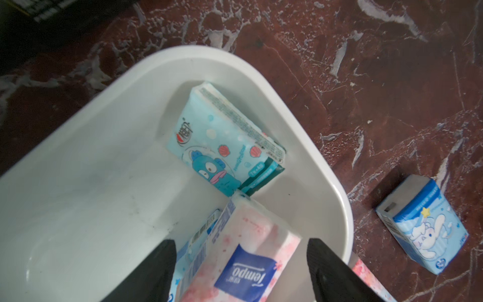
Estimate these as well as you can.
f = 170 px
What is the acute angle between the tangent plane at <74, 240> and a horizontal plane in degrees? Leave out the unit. 1
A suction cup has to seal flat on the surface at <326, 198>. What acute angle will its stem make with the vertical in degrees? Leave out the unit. 75
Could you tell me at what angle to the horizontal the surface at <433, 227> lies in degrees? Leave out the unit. 1
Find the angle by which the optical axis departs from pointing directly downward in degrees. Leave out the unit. 9
